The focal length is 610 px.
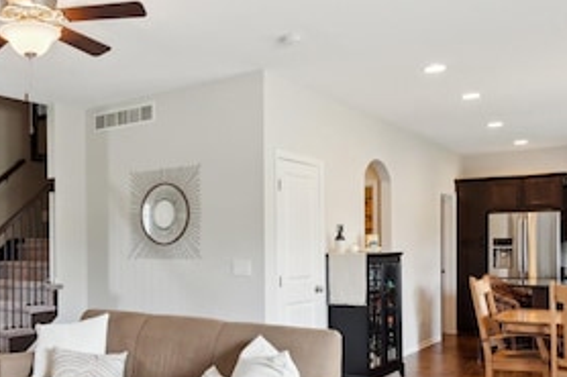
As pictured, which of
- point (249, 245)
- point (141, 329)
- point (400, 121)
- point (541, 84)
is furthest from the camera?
point (400, 121)

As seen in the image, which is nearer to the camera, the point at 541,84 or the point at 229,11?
the point at 229,11

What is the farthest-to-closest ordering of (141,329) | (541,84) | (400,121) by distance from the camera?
(400,121) > (541,84) > (141,329)

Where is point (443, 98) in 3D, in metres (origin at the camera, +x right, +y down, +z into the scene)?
(1.43, -0.80, 6.33)

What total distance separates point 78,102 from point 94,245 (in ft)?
4.51

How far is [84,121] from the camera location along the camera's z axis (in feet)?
19.4

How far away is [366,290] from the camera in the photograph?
5686 mm

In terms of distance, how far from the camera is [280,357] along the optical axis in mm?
2994

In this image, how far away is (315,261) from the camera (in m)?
5.66

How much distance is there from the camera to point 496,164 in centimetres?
1014

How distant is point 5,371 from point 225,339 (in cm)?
138

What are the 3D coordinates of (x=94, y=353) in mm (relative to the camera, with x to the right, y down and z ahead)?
(-1167, 1028, 3602)

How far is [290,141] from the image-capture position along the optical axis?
5335mm

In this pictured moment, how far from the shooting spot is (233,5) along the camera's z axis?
3623mm

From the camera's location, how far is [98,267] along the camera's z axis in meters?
5.71

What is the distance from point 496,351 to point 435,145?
4.07 m

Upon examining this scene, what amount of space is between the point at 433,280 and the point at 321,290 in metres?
3.38

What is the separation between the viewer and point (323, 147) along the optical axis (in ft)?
19.5

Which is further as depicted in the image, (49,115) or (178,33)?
(49,115)

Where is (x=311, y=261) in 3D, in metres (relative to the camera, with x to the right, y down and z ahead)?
(0.21, 0.67, 5.58)

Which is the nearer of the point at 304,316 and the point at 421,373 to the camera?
the point at 304,316

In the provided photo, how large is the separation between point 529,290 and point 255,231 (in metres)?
4.81

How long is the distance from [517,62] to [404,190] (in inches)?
114
